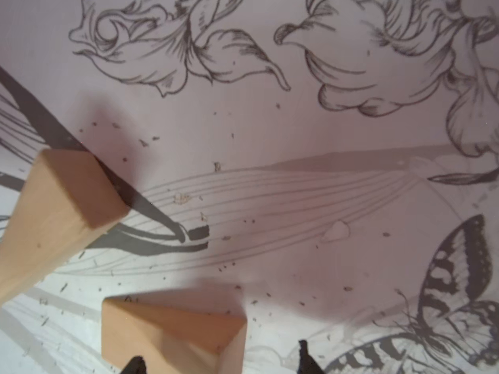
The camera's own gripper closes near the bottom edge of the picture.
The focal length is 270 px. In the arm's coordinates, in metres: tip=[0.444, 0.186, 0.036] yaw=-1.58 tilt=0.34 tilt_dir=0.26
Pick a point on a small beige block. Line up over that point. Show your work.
Small beige block: at (191, 346)
Spot straight below the gripper: (222, 371)
Offset right in the image ≈ -0.012 m
Offset up in the image ≈ 0.006 m
Image right, in the arm's axes = (cos(yaw), sin(yaw)) = (cos(-1.58), sin(-1.58)) = (-0.009, -1.000)
Image up, in the arm's axes = (-sin(yaw), cos(yaw)) = (1.000, -0.009)
Move = offset right * image right + offset up * image up = -0.012 * (-0.009, -1.000) + 0.006 * (1.000, -0.009) = (0.006, 0.012) m
Goal = tip + move = (0.444, 0.186) + (0.006, 0.012) = (0.450, 0.198) m
Distance to move = sqrt(0.006^2 + 0.012^2) = 0.013 m
Lined up already (within 0.02 m)? 0.013 < 0.02, so yes
